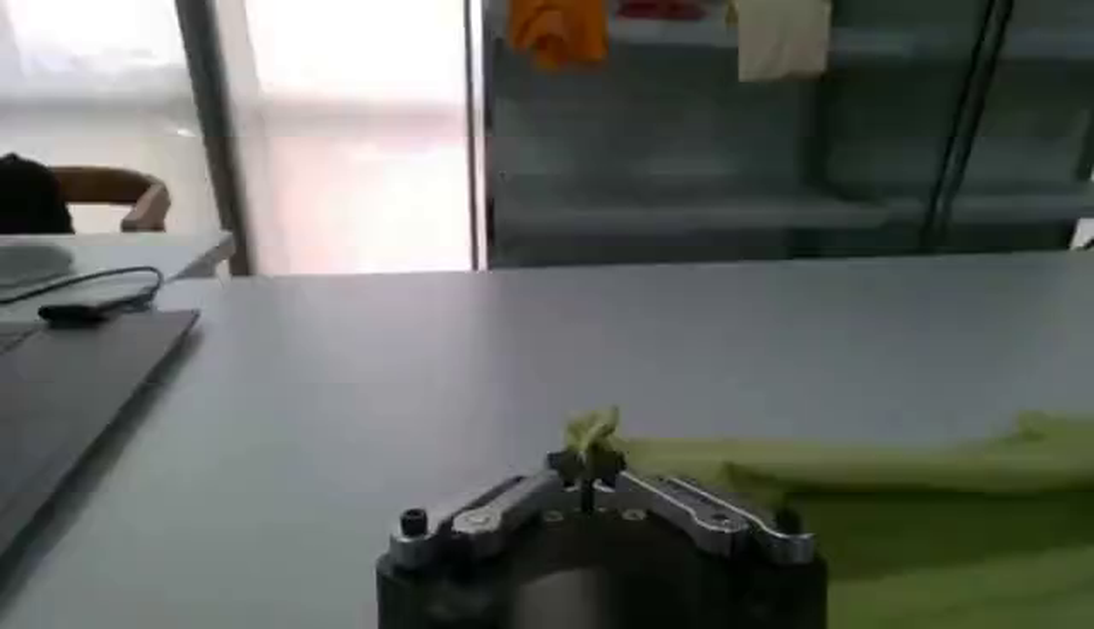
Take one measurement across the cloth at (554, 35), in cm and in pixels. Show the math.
Physical size: about 17.5 cm
Edge pixels: (510, 35), (605, 35)
Size in the image = 605 - 510 = 95 px
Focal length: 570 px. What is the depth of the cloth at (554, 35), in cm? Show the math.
Depth = focal length * physical size / size in the image = 570 * 17.5 / 95 = 105.0 cm
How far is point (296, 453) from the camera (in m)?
0.308
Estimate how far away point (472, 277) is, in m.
0.592
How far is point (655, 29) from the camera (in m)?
1.074
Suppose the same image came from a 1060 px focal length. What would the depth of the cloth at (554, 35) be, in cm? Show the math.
Depth = focal length * physical size / size in the image = 1060 * 17.5 / 95 = 195.3 cm
